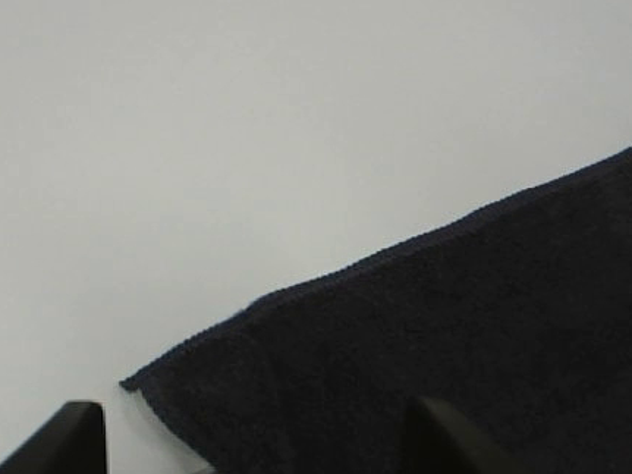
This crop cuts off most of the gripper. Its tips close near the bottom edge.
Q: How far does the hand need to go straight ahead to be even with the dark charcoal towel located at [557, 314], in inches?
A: 3.6 inches.
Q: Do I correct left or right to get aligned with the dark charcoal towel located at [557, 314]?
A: Right.
